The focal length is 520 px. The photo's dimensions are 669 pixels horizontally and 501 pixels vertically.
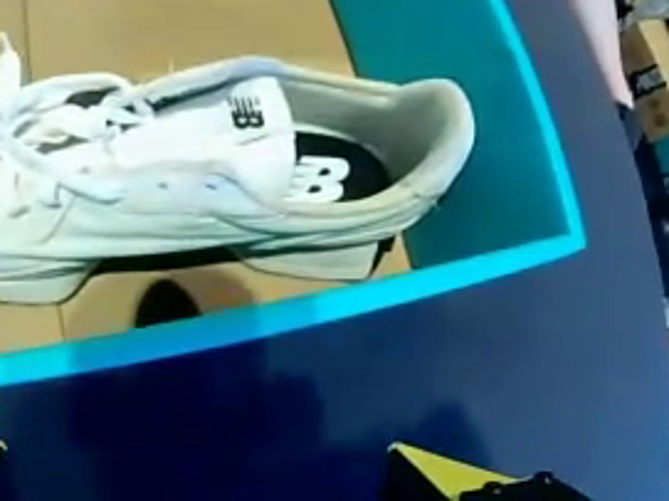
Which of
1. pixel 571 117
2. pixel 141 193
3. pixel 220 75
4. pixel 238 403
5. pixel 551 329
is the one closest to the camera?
pixel 141 193

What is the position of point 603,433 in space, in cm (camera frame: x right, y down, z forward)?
(24.5, 15.1, 39.3)

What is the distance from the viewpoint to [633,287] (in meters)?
0.436

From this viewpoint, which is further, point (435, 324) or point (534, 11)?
point (534, 11)

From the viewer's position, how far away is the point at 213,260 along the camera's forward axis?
280mm

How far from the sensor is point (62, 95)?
0.187 metres

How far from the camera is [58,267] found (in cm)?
19.6

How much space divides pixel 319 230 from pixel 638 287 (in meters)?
0.381

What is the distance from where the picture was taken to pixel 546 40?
45.4 cm

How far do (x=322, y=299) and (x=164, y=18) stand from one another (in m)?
0.237

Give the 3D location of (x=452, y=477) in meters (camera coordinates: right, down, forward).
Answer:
(0.026, 0.044, 0.095)

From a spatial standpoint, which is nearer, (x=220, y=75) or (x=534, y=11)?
(x=220, y=75)

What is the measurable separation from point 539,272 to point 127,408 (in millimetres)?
307

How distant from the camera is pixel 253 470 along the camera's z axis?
0.272 m

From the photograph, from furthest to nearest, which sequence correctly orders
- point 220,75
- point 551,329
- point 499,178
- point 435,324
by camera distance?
point 551,329 > point 435,324 > point 499,178 > point 220,75

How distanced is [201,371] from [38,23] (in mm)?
236

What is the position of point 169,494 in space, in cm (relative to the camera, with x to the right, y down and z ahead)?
(-8.4, 13.4, 25.1)

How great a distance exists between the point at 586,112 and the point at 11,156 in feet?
1.572

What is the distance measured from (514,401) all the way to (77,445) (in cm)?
29.2

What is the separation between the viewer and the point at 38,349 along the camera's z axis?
4.75 inches

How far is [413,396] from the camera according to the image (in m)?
0.321

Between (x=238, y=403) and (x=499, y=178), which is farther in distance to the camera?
(x=238, y=403)

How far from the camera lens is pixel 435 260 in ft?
1.011
